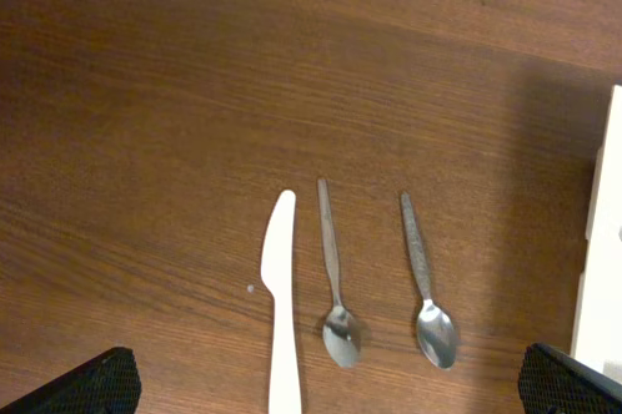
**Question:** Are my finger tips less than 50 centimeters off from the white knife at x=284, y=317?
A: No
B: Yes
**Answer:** B

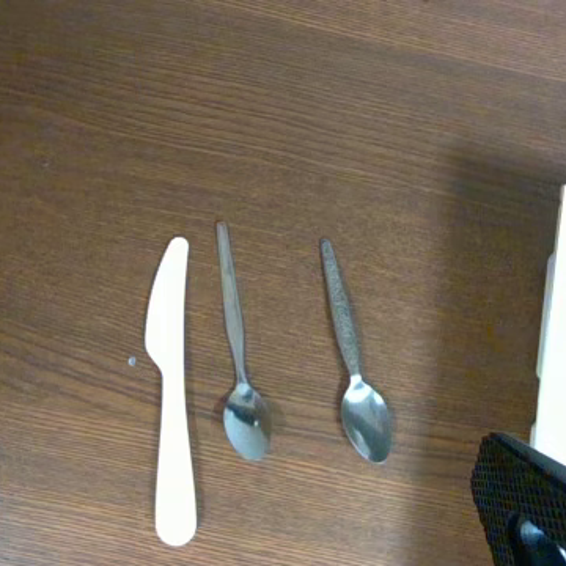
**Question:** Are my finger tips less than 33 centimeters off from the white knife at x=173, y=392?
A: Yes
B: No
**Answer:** A

